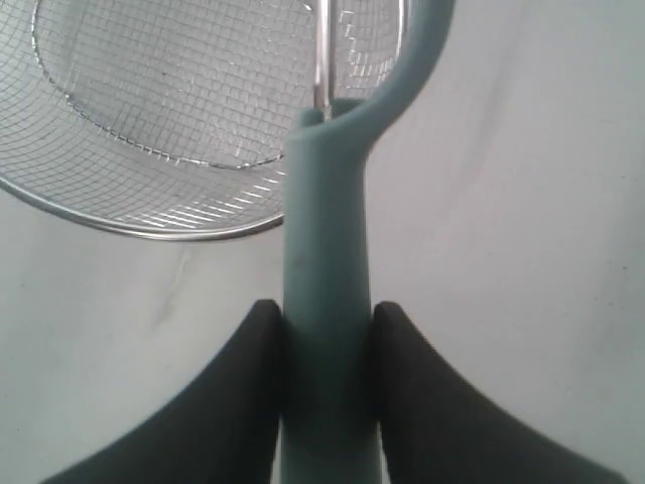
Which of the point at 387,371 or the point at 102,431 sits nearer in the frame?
the point at 387,371

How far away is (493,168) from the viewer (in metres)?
0.256

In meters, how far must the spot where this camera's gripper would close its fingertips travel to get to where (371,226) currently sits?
0.156

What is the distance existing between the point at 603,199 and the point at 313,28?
0.172 meters

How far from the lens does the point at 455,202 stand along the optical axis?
10.24 inches

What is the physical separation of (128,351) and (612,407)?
253 millimetres

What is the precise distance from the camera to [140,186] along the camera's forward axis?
294mm

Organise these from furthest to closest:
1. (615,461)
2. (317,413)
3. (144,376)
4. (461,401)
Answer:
(144,376)
(615,461)
(317,413)
(461,401)

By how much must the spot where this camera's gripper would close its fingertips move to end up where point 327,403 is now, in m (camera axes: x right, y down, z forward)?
(0.000, 0.004, -0.015)

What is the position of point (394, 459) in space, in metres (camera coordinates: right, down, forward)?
(0.014, 0.044, 0.093)

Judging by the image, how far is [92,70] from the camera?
12.06 inches

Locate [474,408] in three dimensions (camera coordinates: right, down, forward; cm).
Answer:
(2.3, 2.8, 7.4)

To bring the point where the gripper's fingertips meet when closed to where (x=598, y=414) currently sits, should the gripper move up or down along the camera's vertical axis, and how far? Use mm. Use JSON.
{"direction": "down", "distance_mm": 58}

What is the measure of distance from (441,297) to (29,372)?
249 mm

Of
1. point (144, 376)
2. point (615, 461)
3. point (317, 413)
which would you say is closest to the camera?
point (317, 413)

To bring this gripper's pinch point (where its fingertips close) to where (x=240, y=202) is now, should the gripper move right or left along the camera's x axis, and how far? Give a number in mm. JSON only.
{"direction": "left", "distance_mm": 47}

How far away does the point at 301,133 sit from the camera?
114 millimetres

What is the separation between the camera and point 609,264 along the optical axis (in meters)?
0.240

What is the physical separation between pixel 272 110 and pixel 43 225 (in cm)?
16.0

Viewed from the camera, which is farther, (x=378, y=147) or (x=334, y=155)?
(x=378, y=147)

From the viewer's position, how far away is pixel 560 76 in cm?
25.0

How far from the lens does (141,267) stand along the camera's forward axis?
0.943 ft

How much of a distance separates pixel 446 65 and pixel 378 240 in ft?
0.327

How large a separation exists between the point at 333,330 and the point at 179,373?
200 millimetres

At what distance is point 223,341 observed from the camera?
0.274 meters

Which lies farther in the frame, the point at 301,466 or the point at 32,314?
the point at 32,314

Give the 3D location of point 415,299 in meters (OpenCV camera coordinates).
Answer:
(0.050, 0.041, 0.263)
